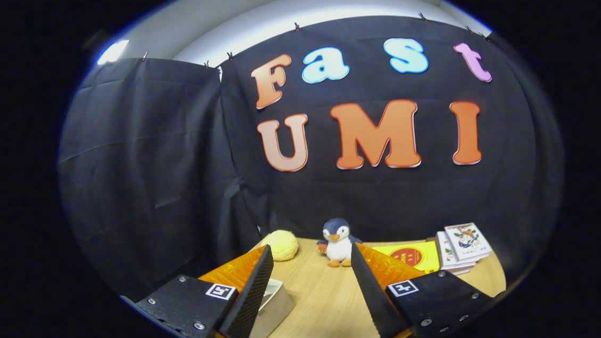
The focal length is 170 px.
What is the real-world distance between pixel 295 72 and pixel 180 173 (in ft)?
2.798

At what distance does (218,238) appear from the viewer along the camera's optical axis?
0.918 m

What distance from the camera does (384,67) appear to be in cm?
57.0

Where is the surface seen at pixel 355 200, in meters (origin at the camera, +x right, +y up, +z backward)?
(0.250, -0.163, -0.759)

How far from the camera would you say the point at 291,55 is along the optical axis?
769 mm

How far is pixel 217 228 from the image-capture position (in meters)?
0.933

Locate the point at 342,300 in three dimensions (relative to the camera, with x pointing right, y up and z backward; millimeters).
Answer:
(119, -466, -378)

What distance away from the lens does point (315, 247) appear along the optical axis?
720mm

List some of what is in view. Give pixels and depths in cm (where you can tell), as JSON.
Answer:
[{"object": "worktop", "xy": [327, 307]}, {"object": "white box", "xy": [272, 307]}, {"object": "toy penguin", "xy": [337, 242], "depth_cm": 57.7}]

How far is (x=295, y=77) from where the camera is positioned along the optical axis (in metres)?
0.791

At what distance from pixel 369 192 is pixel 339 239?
27.9 centimetres

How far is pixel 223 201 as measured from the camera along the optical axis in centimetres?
97.9

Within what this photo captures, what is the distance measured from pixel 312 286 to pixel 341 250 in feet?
0.621

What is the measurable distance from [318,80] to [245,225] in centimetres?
105.6

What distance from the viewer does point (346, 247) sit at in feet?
1.836

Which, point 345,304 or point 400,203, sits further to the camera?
point 400,203

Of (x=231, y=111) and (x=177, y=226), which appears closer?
(x=177, y=226)

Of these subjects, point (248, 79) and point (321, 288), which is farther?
point (248, 79)
